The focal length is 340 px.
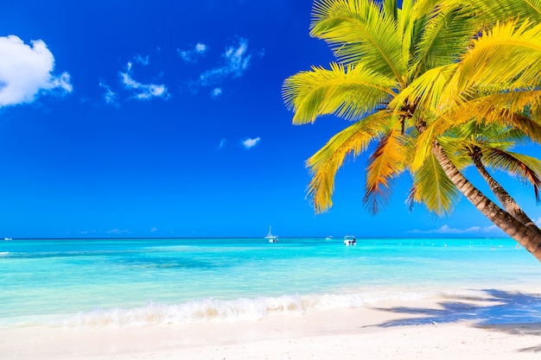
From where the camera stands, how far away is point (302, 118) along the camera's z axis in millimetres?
5773

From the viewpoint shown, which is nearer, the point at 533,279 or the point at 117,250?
the point at 533,279

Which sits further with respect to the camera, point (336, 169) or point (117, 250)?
point (117, 250)

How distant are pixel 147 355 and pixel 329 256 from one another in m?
27.3

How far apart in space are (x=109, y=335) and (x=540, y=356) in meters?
7.17

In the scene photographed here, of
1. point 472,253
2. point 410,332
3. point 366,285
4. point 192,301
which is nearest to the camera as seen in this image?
point 410,332

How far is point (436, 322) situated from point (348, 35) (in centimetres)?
617

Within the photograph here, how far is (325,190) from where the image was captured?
576 centimetres

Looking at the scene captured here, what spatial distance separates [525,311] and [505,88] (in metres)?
7.15

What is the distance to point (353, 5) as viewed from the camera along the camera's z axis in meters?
4.73

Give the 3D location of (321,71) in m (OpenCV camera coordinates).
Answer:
(0.74, -1.60, 5.03)

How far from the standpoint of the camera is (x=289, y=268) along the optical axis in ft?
67.5

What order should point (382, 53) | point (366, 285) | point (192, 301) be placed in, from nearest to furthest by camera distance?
1. point (382, 53)
2. point (192, 301)
3. point (366, 285)

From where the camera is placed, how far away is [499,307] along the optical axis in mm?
9008

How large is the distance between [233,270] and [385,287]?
894cm

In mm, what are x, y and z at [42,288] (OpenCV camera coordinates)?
(-8464, 4047, 12703)

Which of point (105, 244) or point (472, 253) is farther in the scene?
point (105, 244)

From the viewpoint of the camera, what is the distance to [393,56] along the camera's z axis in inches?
196

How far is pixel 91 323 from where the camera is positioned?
7738mm

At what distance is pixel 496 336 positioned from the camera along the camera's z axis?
5.76 meters

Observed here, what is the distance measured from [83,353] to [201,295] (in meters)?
5.48

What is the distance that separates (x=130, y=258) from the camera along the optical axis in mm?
29406

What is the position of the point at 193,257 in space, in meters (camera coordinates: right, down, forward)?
(-6.94, 6.98, 30.69)
